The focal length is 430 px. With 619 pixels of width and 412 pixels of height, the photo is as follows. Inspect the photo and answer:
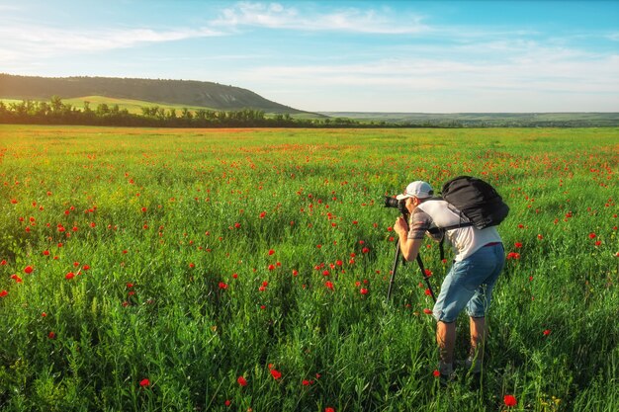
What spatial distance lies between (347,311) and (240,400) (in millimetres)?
1408

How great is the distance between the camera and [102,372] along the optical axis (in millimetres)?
3016

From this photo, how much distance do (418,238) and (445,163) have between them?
565 inches

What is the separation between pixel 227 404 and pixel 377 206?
5922 millimetres

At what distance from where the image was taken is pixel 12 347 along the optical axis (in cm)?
314

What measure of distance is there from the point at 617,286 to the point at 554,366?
6.13ft

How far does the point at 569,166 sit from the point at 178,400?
56.7ft

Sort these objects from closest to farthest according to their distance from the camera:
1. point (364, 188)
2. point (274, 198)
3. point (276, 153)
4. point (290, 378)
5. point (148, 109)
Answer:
point (290, 378), point (274, 198), point (364, 188), point (276, 153), point (148, 109)

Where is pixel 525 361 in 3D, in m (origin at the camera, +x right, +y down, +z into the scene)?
(1.73, 1.24, 3.46)

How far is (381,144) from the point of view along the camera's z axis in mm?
30391

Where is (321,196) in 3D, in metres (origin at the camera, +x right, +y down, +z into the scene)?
(0.27, -0.22, 9.50)

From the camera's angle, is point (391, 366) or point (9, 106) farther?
point (9, 106)

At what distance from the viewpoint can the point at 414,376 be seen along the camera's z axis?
3107mm

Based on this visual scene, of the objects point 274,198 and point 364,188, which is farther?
point 364,188

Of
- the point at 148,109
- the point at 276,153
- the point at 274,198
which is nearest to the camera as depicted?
the point at 274,198

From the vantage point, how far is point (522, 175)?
45.3 feet

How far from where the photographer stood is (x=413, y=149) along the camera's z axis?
84.7ft

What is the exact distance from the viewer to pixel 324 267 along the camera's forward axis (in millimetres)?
4867

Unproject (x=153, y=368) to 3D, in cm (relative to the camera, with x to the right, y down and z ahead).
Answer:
(-106, 111, 296)

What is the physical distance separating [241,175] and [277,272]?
320 inches

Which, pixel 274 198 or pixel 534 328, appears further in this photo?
pixel 274 198

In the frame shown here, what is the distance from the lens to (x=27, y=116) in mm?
58406

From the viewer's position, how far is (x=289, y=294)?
4.26 meters
